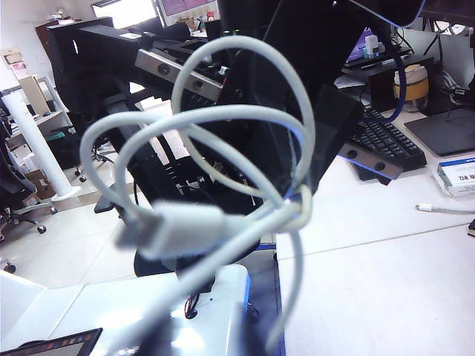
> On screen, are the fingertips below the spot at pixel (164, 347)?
no
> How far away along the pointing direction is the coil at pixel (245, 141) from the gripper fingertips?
roughly 4.1 in
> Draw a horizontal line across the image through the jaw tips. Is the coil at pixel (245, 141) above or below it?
above
